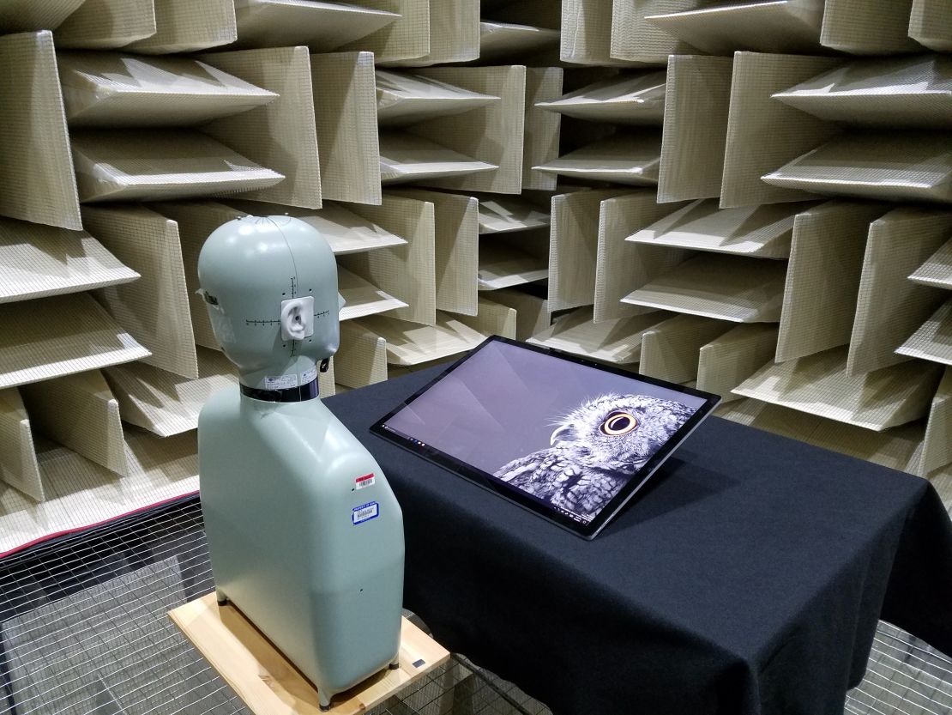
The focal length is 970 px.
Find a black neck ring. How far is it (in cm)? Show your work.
Pixel: (283, 394)
Edges: (242, 394), (317, 392)
Span in the image = √((317 − 242)² + (394 − 392)²) = 75 px
Actual span ≈ 11.0 cm
Distance = focal length × actual span / span in the image = 970 × 11.0 / 75 = 142.3 cm
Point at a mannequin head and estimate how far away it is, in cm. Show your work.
Pixel: (270, 299)
Edges: (251, 216), (293, 386)
Span in the image = √((293 − 251)² + (386 − 216)²) = 175 px
Actual span ≈ 24.5 cm
Distance = focal length × actual span / span in the image = 970 × 24.5 / 175 = 135.8 cm
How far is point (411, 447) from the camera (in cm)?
178.7
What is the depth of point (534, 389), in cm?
182.7
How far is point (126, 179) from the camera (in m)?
2.057
